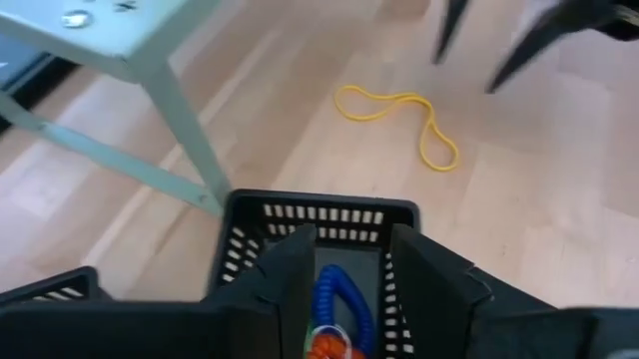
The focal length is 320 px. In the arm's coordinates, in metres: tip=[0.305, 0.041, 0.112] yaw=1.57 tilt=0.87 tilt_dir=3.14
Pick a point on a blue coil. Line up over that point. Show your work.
Blue coil: pixel (333, 283)
Spot straight below the gripper: (339, 296)
Error right in the picture ≈ -0.003 m
Error up in the picture ≈ 0.007 m
Picture right, in the arm's axes = (cos(yaw), sin(yaw)) = (cos(1.57), sin(1.57)) = (0.001, 1.000)
Picture up, in the arm's axes = (-sin(yaw), cos(yaw)) = (-1.000, 0.001)
Move = error right × picture right + error up × picture up = -0.003 × (0.001, 1.000) + 0.007 × (-1.000, 0.001) = (-0.007, -0.003) m
New position = tip + move = (0.305, 0.041) + (-0.007, -0.003) = (0.298, 0.038) m
Distance to move = √((-0.007)² + (-0.003)²) = 0.008 m
Lined up to begin with (within 0.02 m)? 0.008 < 0.02, so yes
